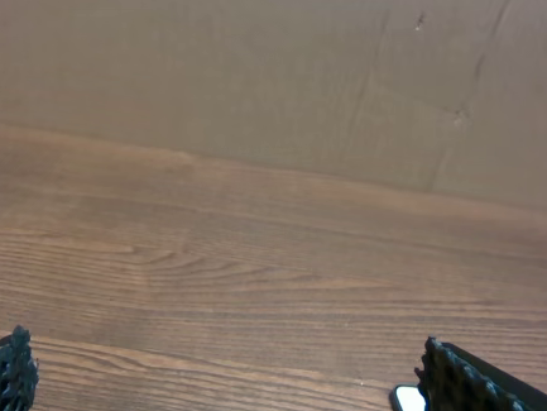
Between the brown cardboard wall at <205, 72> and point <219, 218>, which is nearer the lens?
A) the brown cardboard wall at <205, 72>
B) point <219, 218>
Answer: B)
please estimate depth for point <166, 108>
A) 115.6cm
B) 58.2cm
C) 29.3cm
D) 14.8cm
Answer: B)
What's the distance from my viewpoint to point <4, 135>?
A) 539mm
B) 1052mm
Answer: A)
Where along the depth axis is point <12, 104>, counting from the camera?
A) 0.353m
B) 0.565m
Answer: B)
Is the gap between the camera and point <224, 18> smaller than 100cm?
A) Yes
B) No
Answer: A)
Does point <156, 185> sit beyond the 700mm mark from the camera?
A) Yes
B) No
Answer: B)
